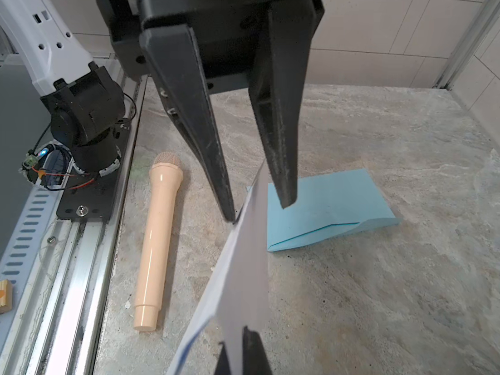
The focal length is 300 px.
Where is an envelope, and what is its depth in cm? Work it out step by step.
Pixel: (321, 204)
Endpoints: (321, 174), (333, 237)
Size in the image = √((333 - 321)² + (237 - 174)²) = 64 px
Actual size ≈ 10.7 cm
Depth = focal length · actual size / size in the image = 300 · 10.7 / 64 = 50.2 cm
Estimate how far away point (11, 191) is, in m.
0.444
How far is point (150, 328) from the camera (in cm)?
33.8
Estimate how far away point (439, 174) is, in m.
0.557
